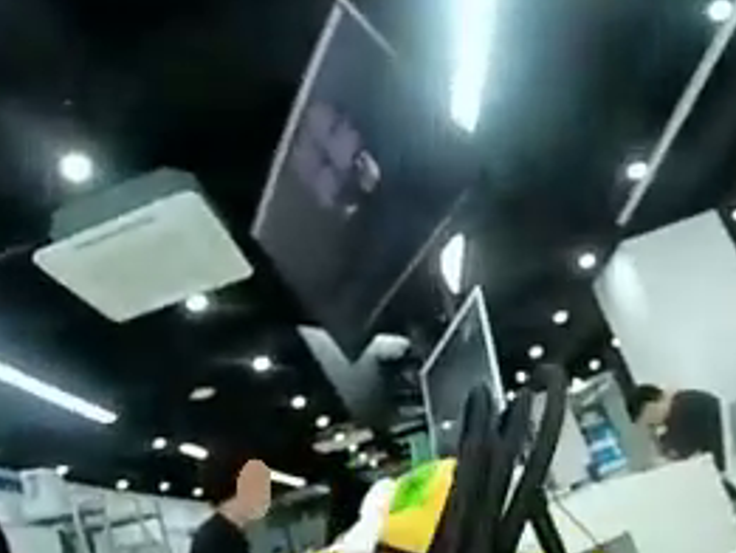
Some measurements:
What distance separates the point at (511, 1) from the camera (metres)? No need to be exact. 2.7
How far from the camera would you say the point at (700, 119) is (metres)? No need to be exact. 3.8
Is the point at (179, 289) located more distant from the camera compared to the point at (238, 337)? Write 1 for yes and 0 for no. 0
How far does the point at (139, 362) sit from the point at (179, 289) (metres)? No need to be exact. 1.8
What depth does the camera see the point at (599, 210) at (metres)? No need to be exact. 4.5
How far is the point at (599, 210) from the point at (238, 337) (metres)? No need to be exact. 3.1
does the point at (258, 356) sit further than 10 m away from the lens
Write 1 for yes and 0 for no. 0
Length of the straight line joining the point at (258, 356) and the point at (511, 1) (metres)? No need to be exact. 3.7
